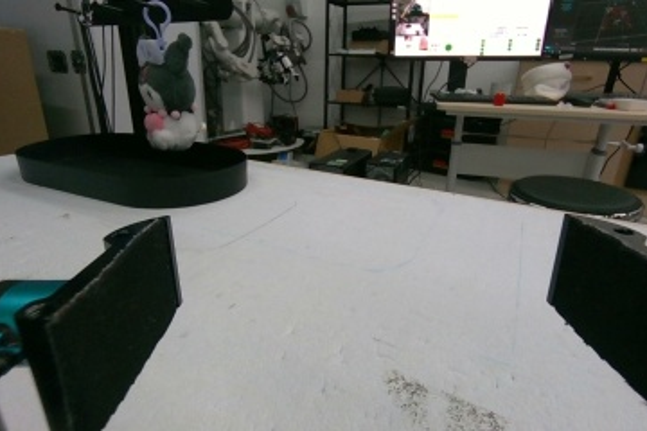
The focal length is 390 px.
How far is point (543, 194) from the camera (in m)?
1.020
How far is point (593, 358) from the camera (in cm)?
19.0
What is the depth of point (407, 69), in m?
3.069
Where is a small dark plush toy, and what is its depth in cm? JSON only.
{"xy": [166, 83], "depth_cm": 42.0}
